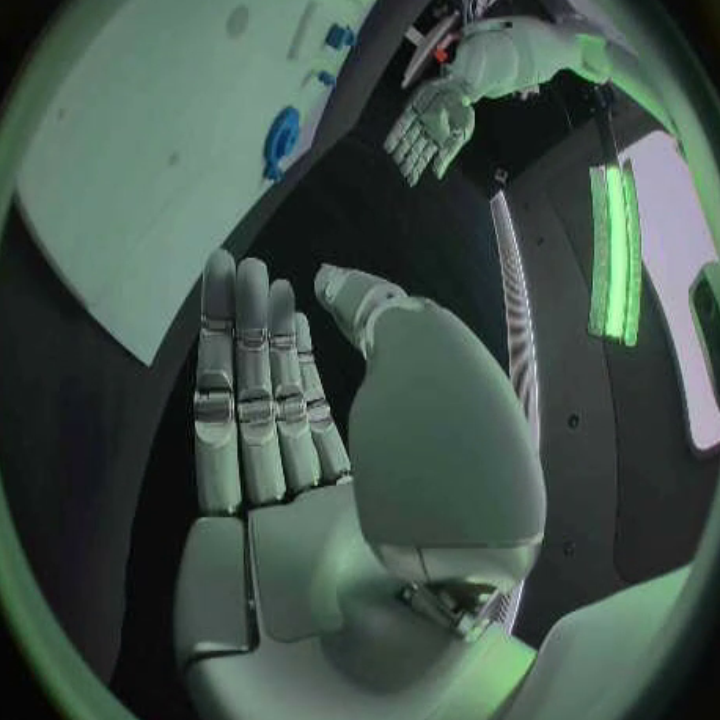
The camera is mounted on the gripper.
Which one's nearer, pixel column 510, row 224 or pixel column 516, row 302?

Pixel column 516, row 302

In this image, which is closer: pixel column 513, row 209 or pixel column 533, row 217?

Pixel column 533, row 217

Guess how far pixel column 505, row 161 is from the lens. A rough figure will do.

2.0m

